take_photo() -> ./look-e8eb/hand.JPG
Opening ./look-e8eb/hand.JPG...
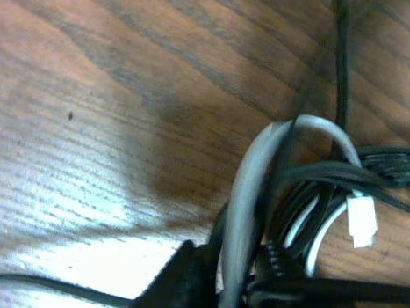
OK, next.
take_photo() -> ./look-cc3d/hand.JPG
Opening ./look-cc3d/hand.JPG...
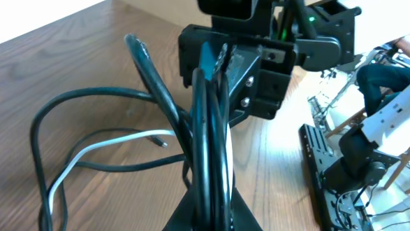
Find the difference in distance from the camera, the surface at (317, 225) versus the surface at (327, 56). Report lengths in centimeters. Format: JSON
{"answer_cm": 18.1}

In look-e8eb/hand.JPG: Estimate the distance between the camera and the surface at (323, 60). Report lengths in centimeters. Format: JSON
{"answer_cm": 11.0}

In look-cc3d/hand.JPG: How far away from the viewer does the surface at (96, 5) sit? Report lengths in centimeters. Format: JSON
{"answer_cm": 78.0}

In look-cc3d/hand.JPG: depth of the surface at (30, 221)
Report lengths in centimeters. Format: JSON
{"answer_cm": 28.4}

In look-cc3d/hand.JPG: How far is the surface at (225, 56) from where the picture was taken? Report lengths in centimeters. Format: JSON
{"answer_cm": 17.4}

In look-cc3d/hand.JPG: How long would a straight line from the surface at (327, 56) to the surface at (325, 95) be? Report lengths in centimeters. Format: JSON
{"answer_cm": 311.3}

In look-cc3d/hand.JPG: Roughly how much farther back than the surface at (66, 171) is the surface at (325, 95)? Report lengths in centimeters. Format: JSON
{"answer_cm": 262.8}

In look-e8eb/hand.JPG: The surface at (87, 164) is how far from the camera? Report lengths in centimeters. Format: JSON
{"answer_cm": 11.0}

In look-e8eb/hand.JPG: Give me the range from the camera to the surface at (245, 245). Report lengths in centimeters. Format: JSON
{"answer_cm": 8.7}

